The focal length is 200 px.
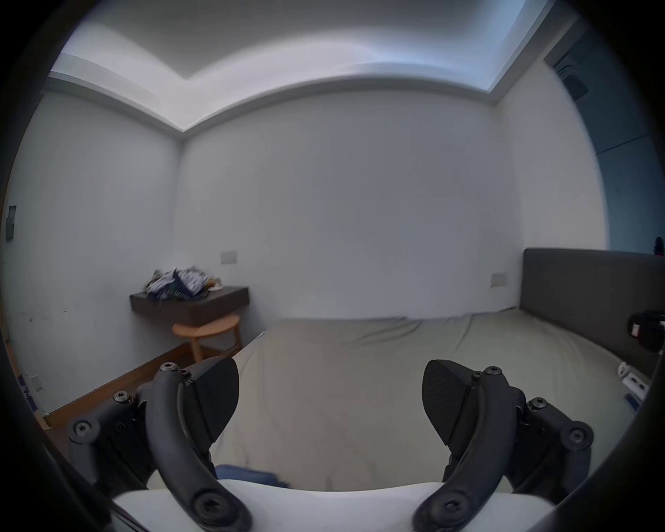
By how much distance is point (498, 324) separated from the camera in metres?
0.98

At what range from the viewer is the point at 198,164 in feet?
4.94

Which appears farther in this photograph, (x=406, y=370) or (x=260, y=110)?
(x=260, y=110)

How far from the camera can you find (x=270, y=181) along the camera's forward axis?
1.41m

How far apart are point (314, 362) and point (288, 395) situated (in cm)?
25.3

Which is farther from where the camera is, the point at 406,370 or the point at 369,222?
the point at 369,222

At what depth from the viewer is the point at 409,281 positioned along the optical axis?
1.31 metres

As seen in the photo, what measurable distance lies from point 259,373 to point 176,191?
2038 mm

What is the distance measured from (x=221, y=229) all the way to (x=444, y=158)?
1889 mm

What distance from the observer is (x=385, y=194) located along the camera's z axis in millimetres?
1290

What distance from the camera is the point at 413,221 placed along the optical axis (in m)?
1.28

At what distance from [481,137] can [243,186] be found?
2069mm

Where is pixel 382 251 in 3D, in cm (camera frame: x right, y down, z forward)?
(34.0, -10.4, 132.8)

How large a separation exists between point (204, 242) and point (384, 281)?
5.155 ft

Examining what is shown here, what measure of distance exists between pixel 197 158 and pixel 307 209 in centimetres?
138.4

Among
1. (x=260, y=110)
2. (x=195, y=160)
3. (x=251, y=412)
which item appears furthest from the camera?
(x=195, y=160)

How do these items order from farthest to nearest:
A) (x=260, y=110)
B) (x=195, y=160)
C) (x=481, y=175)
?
(x=195, y=160), (x=260, y=110), (x=481, y=175)

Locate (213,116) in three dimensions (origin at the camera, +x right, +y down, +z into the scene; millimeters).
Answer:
(-1151, -1451, 1298)

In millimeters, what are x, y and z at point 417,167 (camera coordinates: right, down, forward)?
(613, -722, 1235)

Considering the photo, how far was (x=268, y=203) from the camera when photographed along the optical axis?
1.42m

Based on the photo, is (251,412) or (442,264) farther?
(442,264)

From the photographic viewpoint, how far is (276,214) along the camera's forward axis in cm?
141.9

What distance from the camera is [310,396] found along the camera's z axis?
61.5cm
